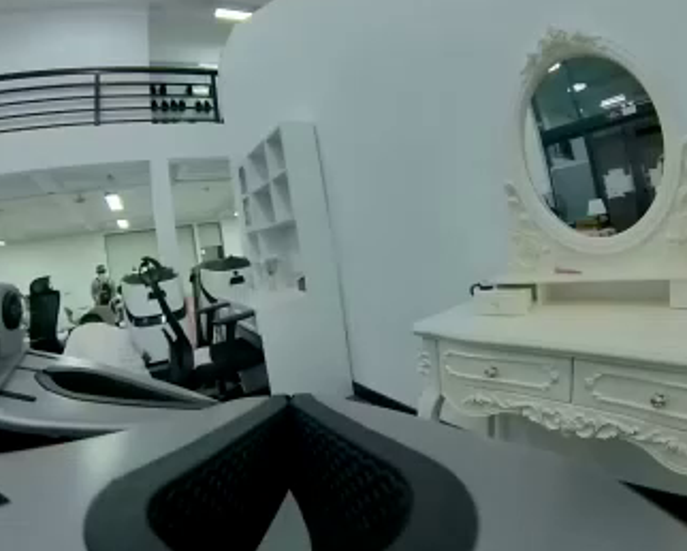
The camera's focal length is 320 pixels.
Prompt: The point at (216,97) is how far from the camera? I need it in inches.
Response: 141.5 in

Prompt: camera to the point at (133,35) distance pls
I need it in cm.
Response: 304.8 cm

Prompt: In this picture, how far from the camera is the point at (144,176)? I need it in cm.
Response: 351.0 cm

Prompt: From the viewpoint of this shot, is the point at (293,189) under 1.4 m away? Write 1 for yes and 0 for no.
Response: 0

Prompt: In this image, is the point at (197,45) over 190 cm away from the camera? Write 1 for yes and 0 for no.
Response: 1

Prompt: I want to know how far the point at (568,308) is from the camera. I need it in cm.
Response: 90.2 cm

